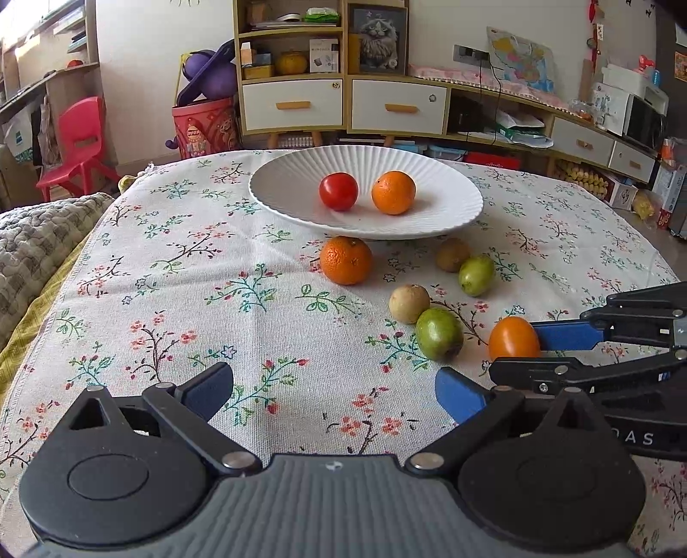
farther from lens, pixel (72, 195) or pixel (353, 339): Pixel (72, 195).
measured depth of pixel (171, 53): 973 mm.
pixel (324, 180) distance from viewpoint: 286 mm.
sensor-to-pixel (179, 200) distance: 325 mm.
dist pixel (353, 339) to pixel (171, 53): 1526 mm.
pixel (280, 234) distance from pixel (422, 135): 1076 mm.
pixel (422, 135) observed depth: 1103 mm.
